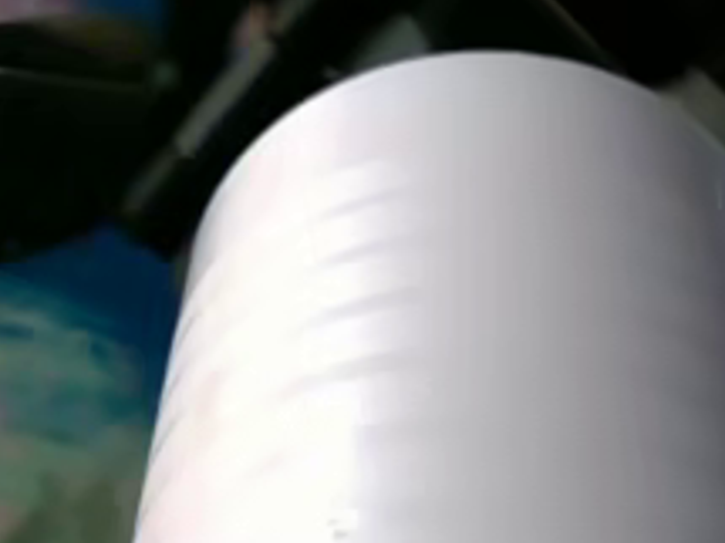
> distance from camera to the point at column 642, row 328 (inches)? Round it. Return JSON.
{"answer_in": 4}
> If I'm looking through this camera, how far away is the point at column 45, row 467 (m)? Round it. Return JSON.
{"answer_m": 1.00}
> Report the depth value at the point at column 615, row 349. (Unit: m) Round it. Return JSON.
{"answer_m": 0.09}
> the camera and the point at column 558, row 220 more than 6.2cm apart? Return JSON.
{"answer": true}
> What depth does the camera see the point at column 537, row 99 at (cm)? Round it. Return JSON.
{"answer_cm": 10}
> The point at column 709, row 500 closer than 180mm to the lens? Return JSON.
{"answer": true}
